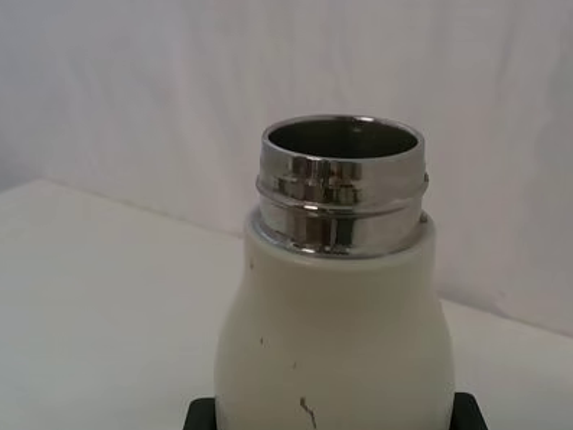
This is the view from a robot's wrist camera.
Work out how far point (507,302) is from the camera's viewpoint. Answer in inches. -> Roughly 17.4 in.
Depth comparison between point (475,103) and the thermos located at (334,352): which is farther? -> Point (475,103), it's more distant.
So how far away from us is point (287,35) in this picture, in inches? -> Point (287,35) sits about 18.0 in away.
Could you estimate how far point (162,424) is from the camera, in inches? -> Its depth is about 13.8 in.
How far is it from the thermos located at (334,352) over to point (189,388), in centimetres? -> I get 27.5 cm.
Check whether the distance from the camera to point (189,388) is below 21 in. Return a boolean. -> true
